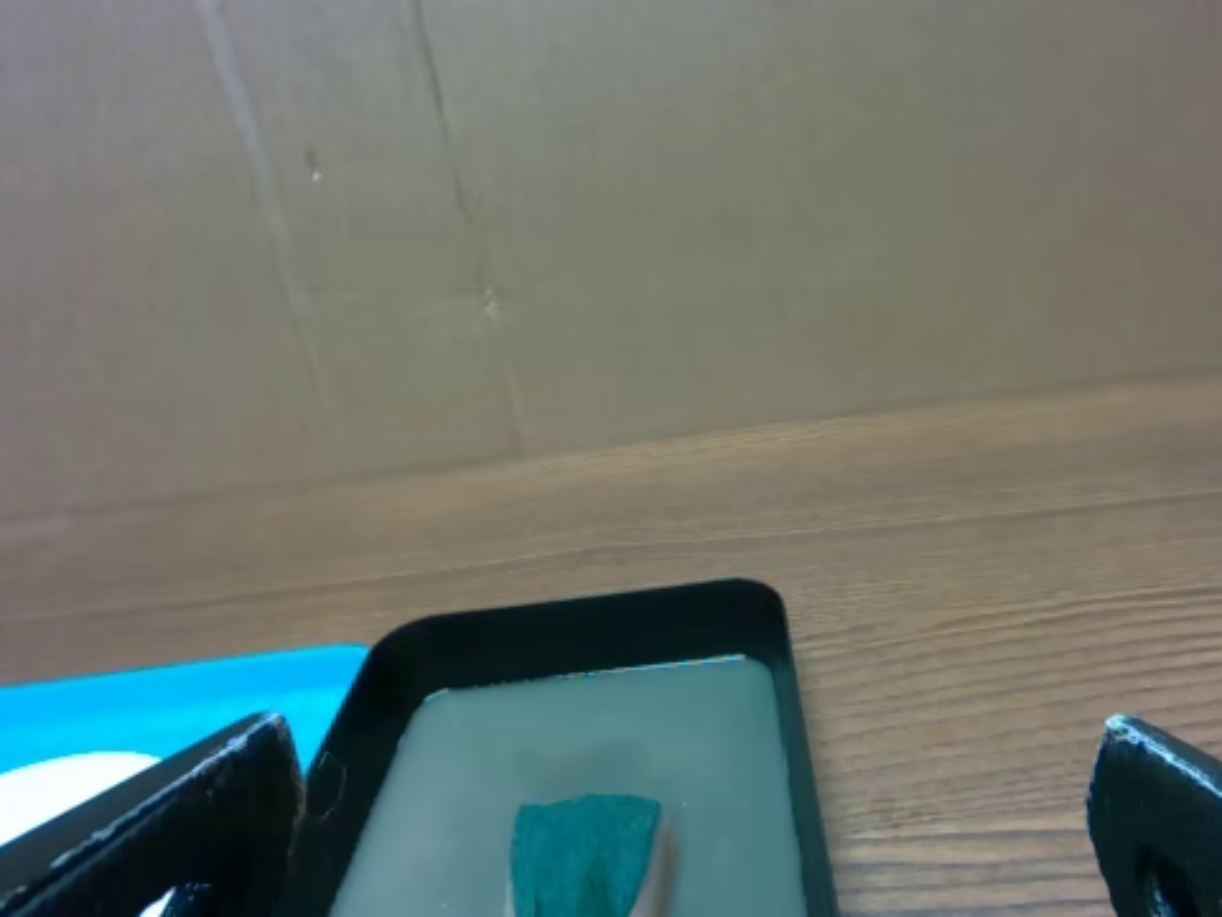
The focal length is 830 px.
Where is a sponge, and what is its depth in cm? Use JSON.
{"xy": [584, 849], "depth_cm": 26.7}
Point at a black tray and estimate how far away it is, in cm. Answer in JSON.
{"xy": [571, 627], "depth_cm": 38.3}
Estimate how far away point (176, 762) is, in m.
0.077
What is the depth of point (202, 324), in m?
0.618
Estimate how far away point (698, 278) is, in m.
0.596
